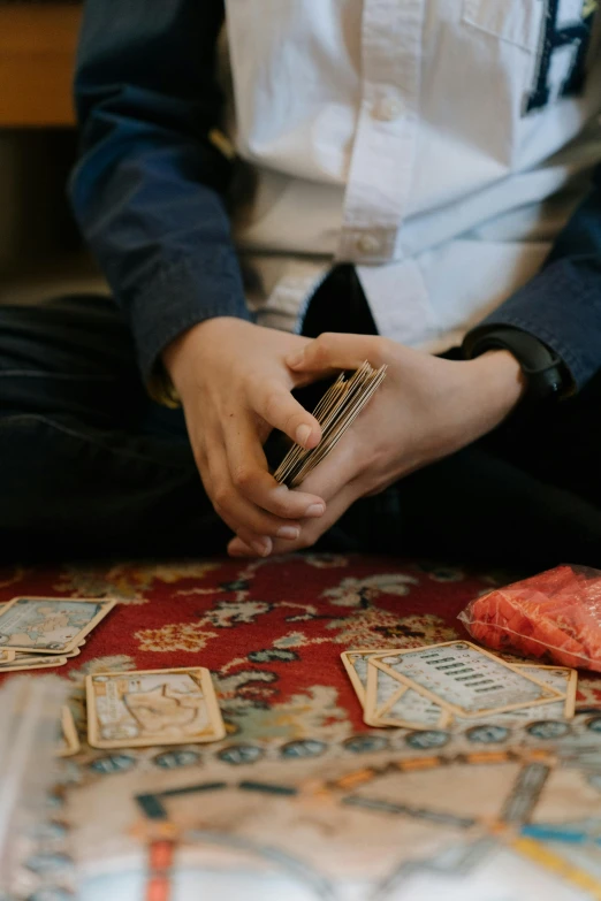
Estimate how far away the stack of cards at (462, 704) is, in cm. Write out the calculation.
Endpoints: (354, 692), (577, 676)
Physical size: about 15.0 cm
Apparent size = sqrt((577 - 354)^2 + (692 - 676)^2) = 224 px
Focal length: about 890 px
Distance = focal length * physical size / apparent size = 890 * 15.0 / 224 = 59.6 cm
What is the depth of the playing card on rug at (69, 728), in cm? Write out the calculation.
Endpoints: (68, 705), (64, 757)
Physical size: about 3.0 cm
Apparent size = sqrt((68 - 64)^2 + (757 - 705)^2) = 52 px
Distance = focal length * physical size / apparent size = 890 * 3.0 / 52 = 51.3 cm
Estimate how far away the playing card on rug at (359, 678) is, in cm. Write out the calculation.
Endpoints: (380, 650), (360, 705)
Physical size: about 4.1 cm
Apparent size = sqrt((380 - 360)^2 + (705 - 650)^2) = 59 px
Distance = focal length * physical size / apparent size = 890 * 4.1 / 59 = 61.8 cm
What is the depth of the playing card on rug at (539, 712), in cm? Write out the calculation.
Endpoints: (490, 716), (573, 716)
Physical size: about 5.5 cm
Apparent size = 573 - 490 = 83 px
Distance = focal length * physical size / apparent size = 890 * 5.5 / 83 = 59.0 cm
